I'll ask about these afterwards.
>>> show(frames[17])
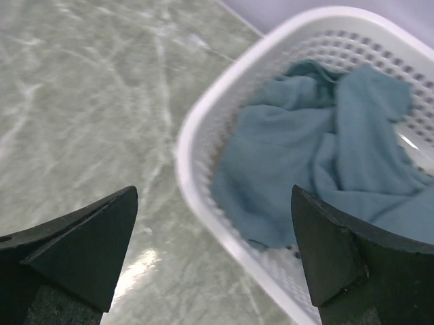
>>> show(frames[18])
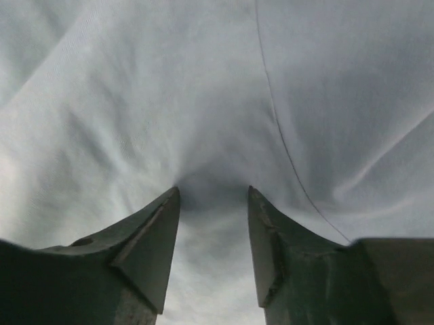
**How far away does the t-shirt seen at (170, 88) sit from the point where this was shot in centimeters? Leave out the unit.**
13.0

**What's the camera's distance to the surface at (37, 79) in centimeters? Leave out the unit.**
12.8

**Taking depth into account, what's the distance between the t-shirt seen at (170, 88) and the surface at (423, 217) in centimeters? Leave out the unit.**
16.4

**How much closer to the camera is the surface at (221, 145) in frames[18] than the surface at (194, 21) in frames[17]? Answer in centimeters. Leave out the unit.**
20.2

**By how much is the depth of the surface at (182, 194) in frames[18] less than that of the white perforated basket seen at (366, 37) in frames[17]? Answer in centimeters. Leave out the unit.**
9.4

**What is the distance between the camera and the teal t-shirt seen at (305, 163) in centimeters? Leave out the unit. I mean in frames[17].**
24.3

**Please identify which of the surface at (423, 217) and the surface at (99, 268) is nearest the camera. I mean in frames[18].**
surface at (99, 268)

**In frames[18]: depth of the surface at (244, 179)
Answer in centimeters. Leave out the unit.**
14.8

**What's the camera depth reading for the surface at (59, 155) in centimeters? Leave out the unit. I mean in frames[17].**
30.6

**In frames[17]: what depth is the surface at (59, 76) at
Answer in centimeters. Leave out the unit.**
32.9

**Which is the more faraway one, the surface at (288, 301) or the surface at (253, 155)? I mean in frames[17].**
surface at (253, 155)

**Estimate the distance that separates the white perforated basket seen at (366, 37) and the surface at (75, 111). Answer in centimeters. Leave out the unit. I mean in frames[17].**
32.3

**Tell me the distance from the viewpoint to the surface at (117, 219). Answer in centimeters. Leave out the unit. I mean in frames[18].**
15.8

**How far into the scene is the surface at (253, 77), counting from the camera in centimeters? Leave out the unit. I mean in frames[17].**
24.3

